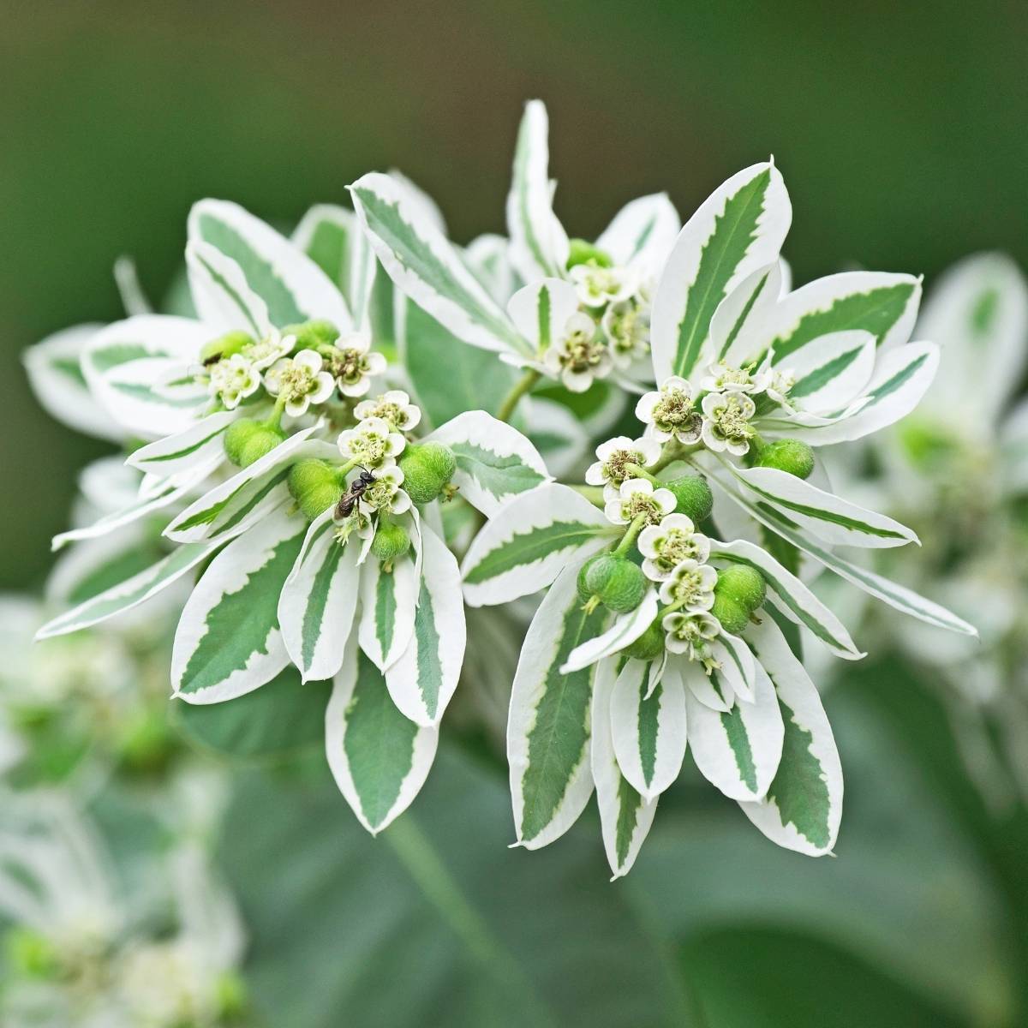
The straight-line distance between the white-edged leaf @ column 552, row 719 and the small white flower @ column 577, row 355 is 1.7 in.
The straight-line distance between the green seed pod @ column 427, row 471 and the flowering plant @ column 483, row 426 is 0.3 in.
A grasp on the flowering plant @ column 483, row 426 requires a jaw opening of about 4.0 in.
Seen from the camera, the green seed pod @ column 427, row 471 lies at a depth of 8.2 in.
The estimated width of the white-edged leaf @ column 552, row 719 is 0.3 in.
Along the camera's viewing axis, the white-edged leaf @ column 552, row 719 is 8.2 in out.
